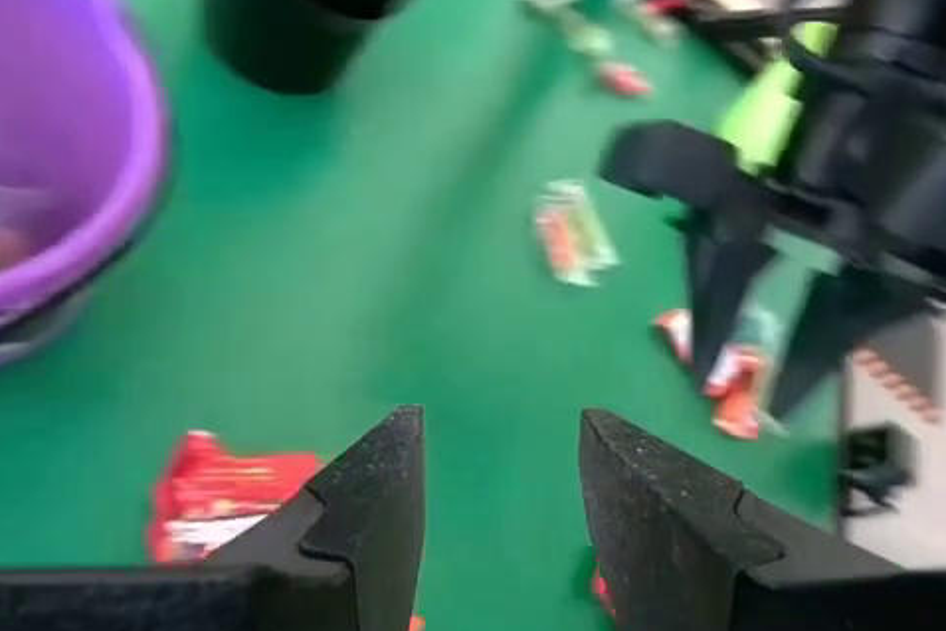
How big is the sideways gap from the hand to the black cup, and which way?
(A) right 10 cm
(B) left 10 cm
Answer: B
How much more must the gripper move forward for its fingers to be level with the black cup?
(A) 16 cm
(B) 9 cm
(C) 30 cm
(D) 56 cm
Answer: C
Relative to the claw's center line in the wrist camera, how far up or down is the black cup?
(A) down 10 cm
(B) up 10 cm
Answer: B
